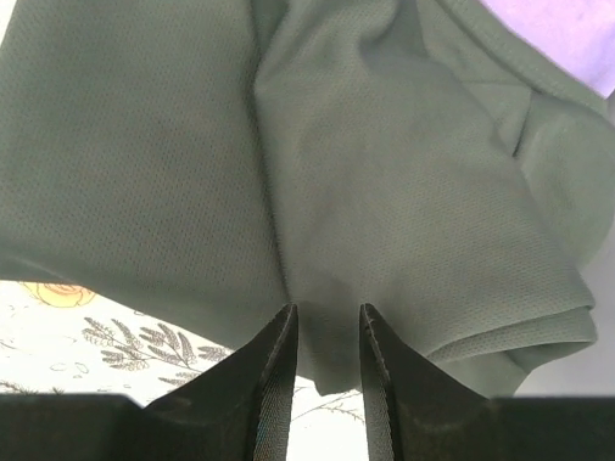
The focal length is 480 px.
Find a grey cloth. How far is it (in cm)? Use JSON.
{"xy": [213, 140], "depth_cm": 15.6}
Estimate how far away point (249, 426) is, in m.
0.068
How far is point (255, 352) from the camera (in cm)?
10.3
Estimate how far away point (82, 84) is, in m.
0.135
